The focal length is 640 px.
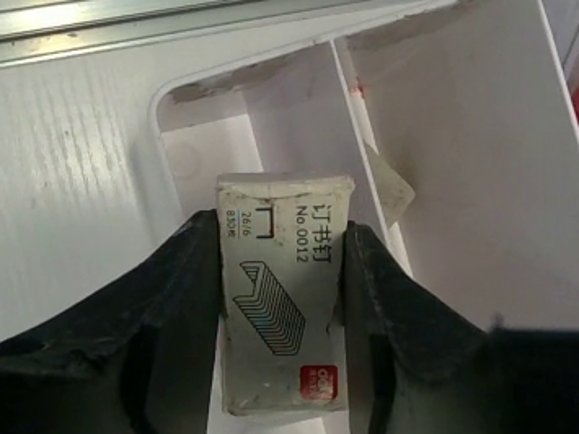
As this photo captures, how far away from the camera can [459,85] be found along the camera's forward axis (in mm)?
194

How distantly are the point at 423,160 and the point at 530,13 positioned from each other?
7.8 centimetres

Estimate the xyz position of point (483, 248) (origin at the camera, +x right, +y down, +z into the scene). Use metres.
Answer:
(0.064, 0.010, 0.210)

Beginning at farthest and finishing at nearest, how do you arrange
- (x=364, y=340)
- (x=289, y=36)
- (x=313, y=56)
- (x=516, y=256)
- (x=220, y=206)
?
(x=289, y=36) → (x=516, y=256) → (x=313, y=56) → (x=220, y=206) → (x=364, y=340)

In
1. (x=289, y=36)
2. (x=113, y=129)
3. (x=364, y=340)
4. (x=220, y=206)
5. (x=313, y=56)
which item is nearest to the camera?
(x=364, y=340)

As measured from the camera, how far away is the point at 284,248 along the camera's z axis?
0.14m

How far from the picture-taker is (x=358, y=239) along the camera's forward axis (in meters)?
0.13

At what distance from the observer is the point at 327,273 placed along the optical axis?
0.14 metres

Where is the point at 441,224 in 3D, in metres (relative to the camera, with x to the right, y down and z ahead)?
(0.055, 0.002, 0.231)

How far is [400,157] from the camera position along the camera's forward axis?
246 millimetres

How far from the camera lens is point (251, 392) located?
141 mm

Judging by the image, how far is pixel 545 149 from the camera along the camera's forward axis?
0.562ft

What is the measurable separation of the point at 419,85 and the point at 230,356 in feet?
0.39

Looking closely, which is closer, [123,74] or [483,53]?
[483,53]

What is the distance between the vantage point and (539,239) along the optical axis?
0.18m

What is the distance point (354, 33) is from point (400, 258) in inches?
4.61

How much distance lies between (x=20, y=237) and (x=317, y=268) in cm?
13.3

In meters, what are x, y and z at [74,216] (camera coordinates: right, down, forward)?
(-0.076, -0.001, 0.231)

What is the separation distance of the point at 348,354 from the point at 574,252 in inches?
3.21

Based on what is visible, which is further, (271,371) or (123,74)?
(123,74)

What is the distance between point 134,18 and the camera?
0.25 metres

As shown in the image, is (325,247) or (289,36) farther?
(289,36)
